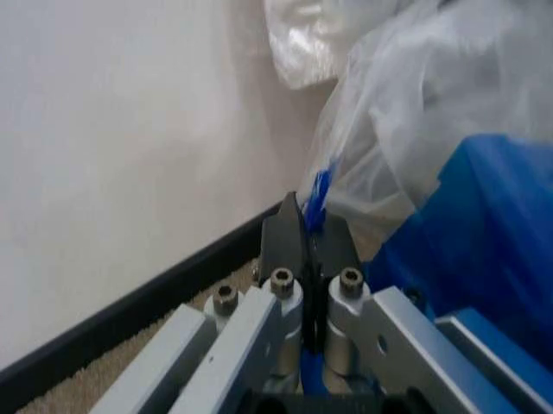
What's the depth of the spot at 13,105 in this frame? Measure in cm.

Close to 21.0cm.

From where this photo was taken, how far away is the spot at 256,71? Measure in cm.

Looks like 28.1cm.

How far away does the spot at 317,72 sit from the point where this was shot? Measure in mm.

Roughly 238mm from the viewpoint.

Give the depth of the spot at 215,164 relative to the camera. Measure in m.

Roughly 0.311m.

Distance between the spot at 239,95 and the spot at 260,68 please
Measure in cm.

I get 2.9cm.

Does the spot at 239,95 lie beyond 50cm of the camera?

no

